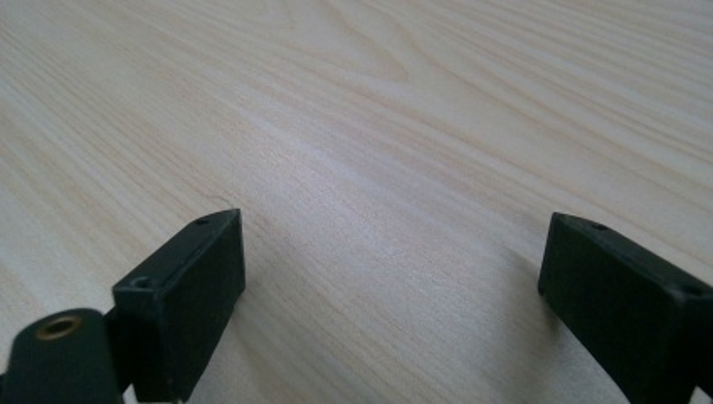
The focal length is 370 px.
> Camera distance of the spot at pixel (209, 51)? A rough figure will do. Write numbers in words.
fourteen centimetres
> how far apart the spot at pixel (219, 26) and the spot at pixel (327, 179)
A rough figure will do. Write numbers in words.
nine centimetres
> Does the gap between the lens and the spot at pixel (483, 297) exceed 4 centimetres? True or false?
true
